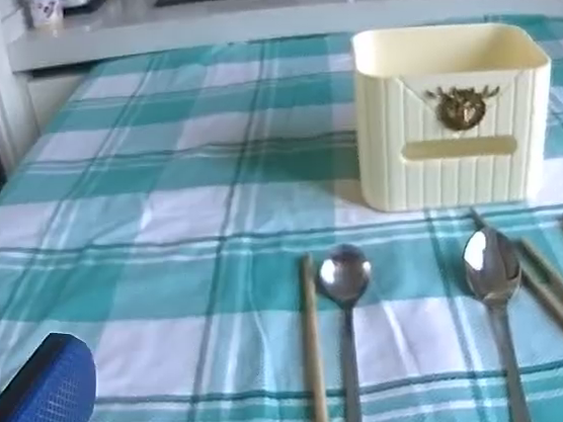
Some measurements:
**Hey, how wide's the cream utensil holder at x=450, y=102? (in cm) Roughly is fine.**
I'd put it at 16 centimeters.

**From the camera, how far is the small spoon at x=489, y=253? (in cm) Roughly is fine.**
45 centimeters from the camera.

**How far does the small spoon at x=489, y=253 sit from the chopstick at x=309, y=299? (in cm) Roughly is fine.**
That's roughly 14 centimeters.

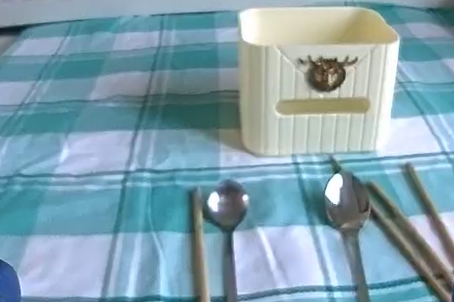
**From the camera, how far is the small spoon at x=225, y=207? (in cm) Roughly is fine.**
46 centimeters from the camera.

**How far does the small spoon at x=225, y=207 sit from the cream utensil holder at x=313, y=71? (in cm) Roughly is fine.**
That's roughly 16 centimeters.

